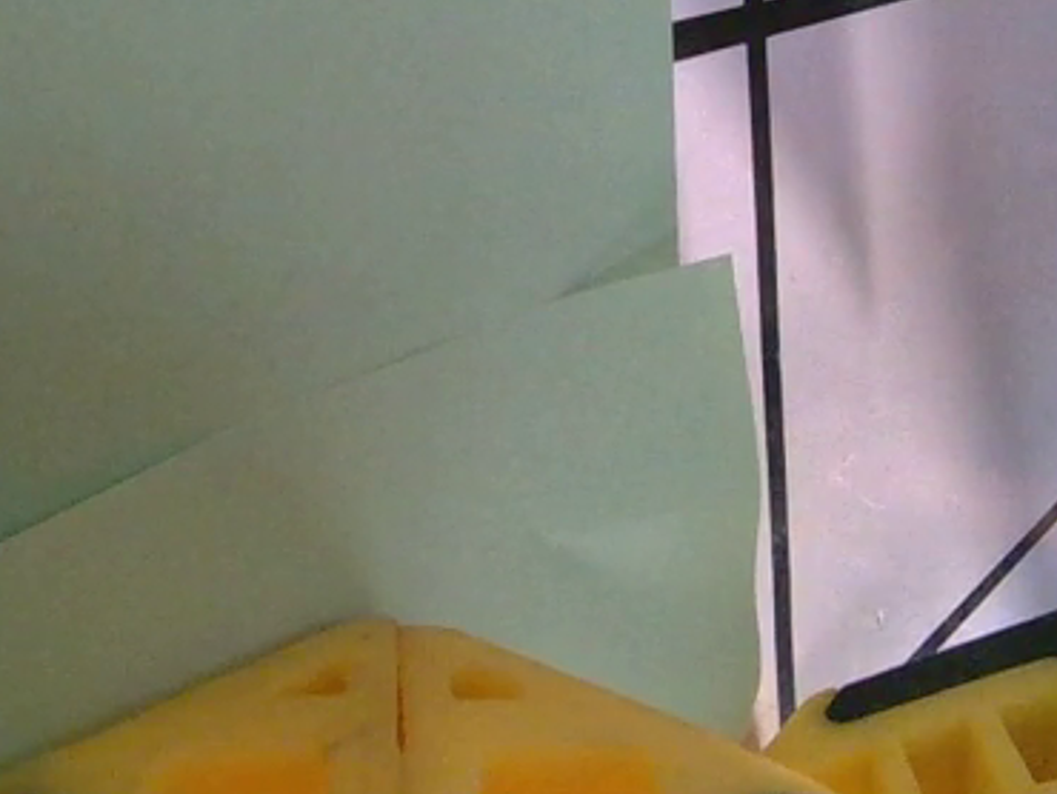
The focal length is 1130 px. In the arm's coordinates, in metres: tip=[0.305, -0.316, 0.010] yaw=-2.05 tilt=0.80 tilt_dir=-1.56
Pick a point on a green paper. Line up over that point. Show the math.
Green paper: pixel (52, 24)
Where the gripper would land: (369, 674)
Error right in the picture ≈ -0.027 m
Error up in the picture ≈ 0.052 m
Picture right, in the arm's axes = (cos(yaw), sin(yaw)) = (cos(-2.05), sin(-2.05)) = (-0.461, -0.887)
Picture up, in the arm's axes = (-sin(yaw), cos(yaw)) = (0.887, -0.461)
Move = error right × picture right + error up × picture up = -0.027 × (-0.461, -0.887) + 0.052 × (0.887, -0.461) = (0.059, 0.000) m
New position = tip + move = (0.305, -0.316) + (0.059, 0.000) = (0.364, -0.316) m
Length of the move = √(0.059² + 0.000²) = 0.059 m
Already lined up (within 0.02 m)? 0.059 ≥ 0.02, so no
